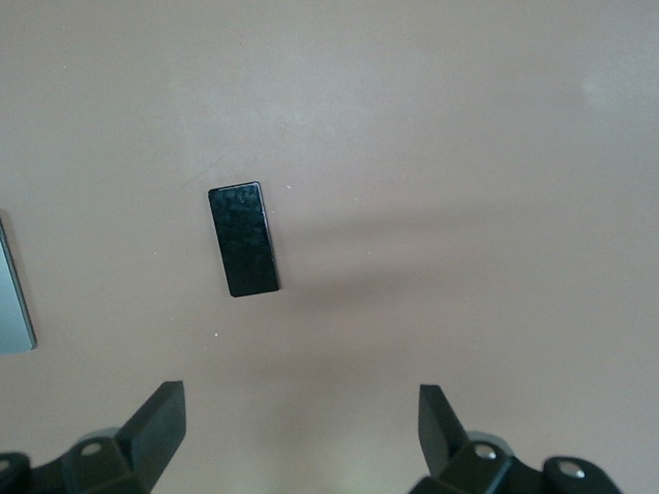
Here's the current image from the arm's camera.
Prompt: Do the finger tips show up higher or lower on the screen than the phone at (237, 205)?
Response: lower

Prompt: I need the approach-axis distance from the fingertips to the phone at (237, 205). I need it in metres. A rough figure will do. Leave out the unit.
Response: 0.40

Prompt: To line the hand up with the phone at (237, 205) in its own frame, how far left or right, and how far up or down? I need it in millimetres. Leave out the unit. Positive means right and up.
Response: (-117, 74)

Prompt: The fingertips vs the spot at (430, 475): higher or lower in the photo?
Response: higher

